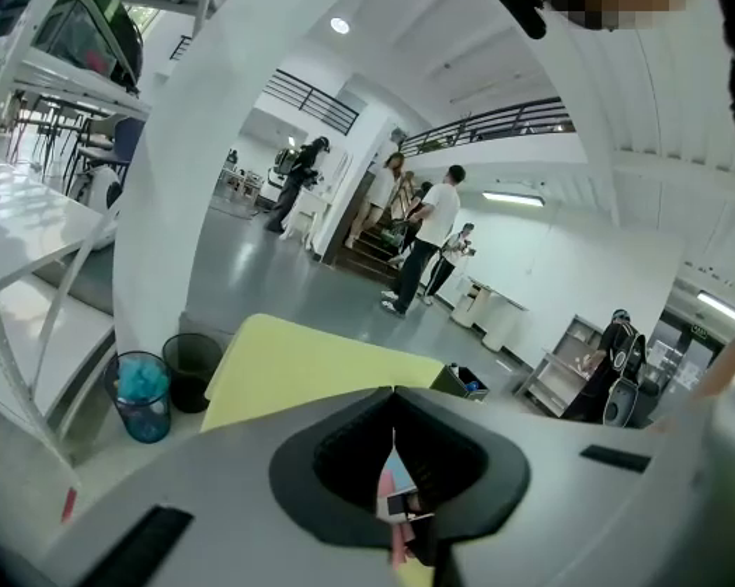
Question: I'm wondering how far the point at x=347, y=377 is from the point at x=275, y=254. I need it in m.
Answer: 1.92

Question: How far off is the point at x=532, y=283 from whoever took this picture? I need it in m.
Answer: 2.56

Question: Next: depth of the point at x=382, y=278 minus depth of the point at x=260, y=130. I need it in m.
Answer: -1.23

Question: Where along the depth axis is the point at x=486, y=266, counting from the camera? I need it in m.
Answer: 3.25

